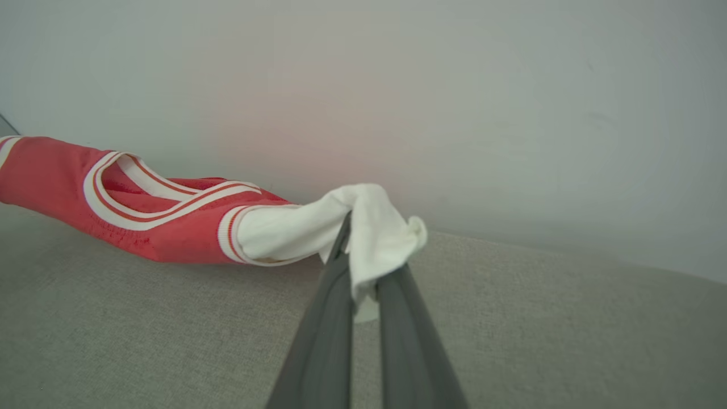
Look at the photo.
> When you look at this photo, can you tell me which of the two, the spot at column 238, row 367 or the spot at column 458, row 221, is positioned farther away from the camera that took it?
The spot at column 458, row 221 is the more distant one.
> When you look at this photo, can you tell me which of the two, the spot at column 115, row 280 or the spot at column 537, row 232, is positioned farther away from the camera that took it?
The spot at column 537, row 232 is the more distant one.
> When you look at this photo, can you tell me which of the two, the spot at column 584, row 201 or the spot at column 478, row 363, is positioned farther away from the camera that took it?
The spot at column 584, row 201 is the more distant one.
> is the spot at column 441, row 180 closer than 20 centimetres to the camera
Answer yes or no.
no
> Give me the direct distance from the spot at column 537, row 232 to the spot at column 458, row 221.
Roughly 12.1 centimetres.
